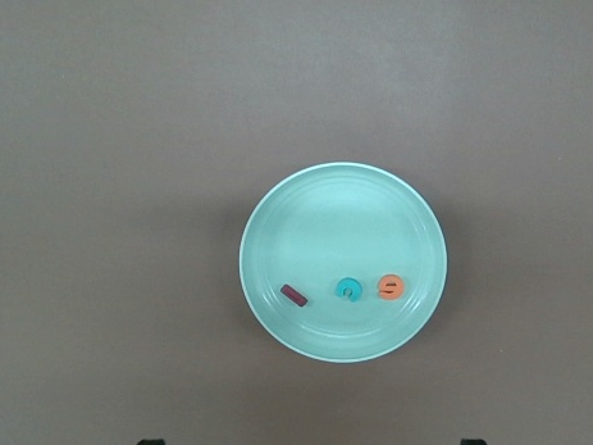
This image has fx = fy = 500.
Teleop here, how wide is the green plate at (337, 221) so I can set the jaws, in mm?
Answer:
Width-wise, the green plate at (337, 221) comes in at 196 mm.
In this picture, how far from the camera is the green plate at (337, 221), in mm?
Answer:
The range from the camera to the green plate at (337, 221) is 482 mm.
